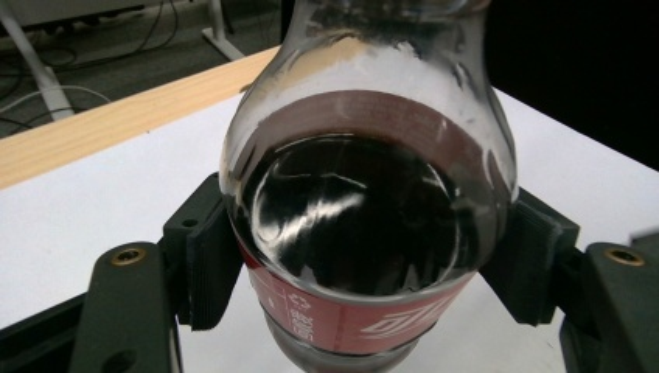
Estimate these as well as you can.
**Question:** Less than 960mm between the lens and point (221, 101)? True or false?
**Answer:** true

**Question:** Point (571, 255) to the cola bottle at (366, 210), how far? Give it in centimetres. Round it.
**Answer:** 5cm

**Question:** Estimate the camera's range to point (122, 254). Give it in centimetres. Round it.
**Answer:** 7cm

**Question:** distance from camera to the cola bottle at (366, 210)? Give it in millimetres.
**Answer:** 64mm

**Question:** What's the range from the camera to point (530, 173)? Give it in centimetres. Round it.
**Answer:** 36cm

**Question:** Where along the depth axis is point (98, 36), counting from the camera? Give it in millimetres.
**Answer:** 1657mm

